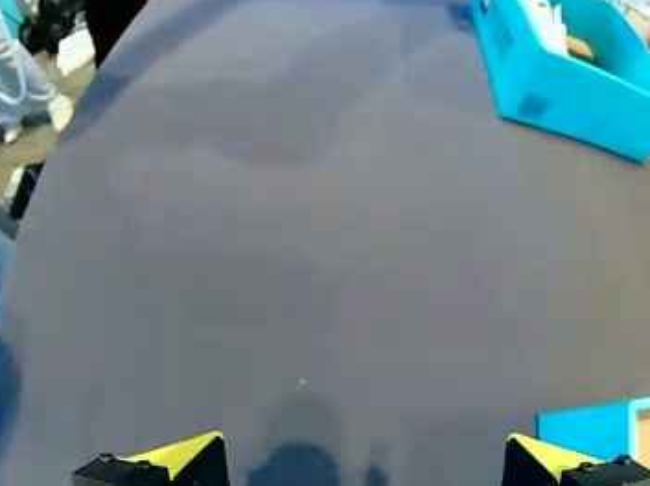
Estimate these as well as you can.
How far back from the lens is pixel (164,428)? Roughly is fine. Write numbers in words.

three hundred sixteen millimetres

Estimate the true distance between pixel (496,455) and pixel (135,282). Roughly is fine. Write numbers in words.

four hundred thirteen millimetres

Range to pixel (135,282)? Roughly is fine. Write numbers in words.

three hundred seventy-nine millimetres

